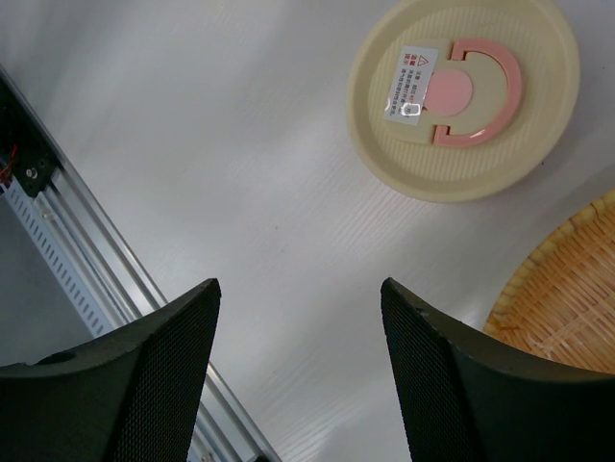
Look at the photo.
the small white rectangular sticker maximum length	0.04m.
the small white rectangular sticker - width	0.02m.
